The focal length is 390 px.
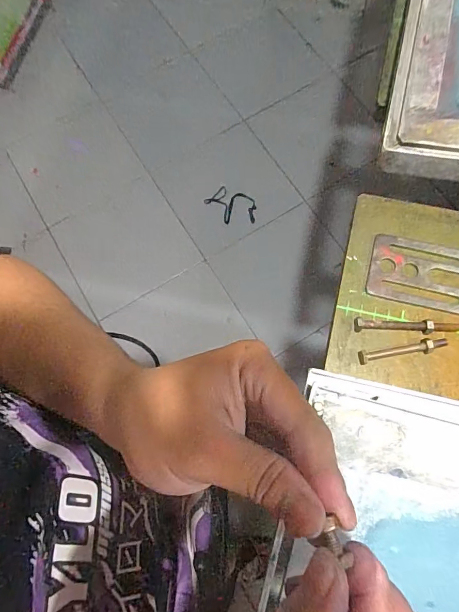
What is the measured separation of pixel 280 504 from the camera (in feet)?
0.456

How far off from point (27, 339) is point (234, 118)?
163.9 cm

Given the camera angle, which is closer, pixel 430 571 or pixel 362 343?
pixel 430 571

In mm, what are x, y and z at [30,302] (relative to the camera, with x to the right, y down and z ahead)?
(-115, 0, 238)

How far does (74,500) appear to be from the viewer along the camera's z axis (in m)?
0.196

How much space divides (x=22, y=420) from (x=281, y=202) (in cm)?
135.8

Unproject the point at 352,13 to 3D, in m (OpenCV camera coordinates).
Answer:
(0.545, -1.252, 1.769)

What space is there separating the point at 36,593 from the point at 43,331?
12.4 cm

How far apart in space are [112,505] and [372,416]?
0.492ft

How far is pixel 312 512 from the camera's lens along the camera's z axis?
0.437ft

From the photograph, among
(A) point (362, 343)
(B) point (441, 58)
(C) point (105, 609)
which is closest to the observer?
(C) point (105, 609)

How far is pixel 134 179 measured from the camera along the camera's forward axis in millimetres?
1502

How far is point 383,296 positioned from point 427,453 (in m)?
0.123

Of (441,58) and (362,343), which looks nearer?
(362,343)

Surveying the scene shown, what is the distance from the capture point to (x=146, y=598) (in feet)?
0.658

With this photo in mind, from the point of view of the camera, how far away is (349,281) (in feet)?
0.977

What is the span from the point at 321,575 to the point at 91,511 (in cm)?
13.0

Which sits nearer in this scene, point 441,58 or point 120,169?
point 441,58

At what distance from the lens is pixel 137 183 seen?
1.513 m

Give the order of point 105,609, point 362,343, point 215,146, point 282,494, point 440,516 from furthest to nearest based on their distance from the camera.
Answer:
point 215,146
point 362,343
point 440,516
point 105,609
point 282,494

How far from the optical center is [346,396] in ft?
0.725

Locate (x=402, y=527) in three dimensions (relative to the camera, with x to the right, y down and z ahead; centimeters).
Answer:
(10.0, 12.8, 21.3)

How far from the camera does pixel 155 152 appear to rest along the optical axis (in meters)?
1.621
